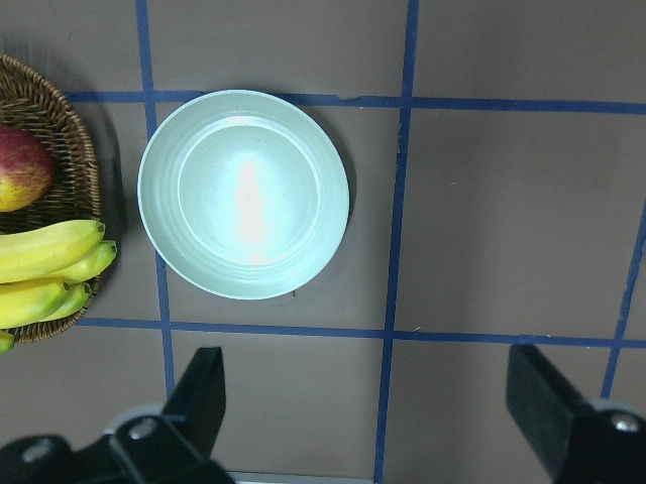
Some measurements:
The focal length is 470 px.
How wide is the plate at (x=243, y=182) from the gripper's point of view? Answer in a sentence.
The span of the plate at (x=243, y=182) from edge to edge is 196 millimeters.
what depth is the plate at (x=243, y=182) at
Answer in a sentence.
From the look of it, the plate at (x=243, y=182) is 453 millimeters from the camera.
